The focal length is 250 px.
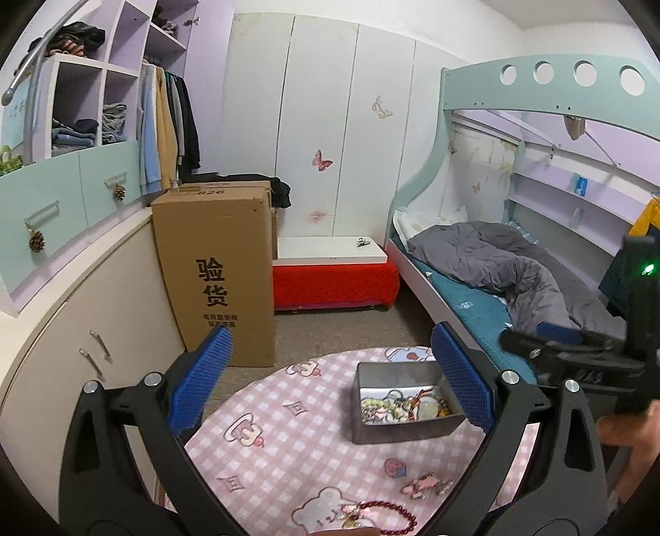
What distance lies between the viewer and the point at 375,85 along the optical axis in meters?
1.30

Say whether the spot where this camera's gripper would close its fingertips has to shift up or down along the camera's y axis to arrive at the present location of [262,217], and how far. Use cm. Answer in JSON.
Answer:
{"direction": "up", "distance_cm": 16.2}

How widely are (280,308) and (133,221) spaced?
0.95 metres

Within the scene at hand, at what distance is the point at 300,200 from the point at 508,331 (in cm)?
149.3

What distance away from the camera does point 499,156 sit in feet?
5.36

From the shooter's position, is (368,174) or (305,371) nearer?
(305,371)

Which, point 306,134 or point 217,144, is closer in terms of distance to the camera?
point 217,144

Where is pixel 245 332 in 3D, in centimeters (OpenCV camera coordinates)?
(-38.3, 34.5, 104.4)

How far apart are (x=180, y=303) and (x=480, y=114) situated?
2160 mm

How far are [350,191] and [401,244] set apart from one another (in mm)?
466

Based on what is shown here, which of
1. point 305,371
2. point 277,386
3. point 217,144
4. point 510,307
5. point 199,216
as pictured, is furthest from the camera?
point 217,144

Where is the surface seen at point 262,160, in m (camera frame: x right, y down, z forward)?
(-0.412, -0.559, 1.394)

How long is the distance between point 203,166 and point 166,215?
24.76 inches

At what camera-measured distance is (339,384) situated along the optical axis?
1.128ft

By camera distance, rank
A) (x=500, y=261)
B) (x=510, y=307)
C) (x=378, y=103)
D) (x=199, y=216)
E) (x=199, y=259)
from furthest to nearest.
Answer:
(x=378, y=103)
(x=500, y=261)
(x=510, y=307)
(x=199, y=259)
(x=199, y=216)

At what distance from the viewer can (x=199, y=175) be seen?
4.051 ft

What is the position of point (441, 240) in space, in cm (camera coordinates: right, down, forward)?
(64.9, -8.5, 141.4)

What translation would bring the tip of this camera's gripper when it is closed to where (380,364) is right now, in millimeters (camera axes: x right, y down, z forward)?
(64, 108, 178)

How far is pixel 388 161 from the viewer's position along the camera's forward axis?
153.8 centimetres

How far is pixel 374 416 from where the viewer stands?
28.8cm

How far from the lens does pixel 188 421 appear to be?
0.06 m

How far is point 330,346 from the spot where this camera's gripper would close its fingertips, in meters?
1.29

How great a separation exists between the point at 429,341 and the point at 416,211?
877mm

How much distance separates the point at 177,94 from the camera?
868 mm

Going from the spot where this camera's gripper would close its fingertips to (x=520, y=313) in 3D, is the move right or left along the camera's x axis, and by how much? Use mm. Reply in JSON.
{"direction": "right", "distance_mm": 828}

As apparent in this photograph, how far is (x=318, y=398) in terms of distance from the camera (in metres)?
0.32

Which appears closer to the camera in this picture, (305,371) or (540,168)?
(305,371)
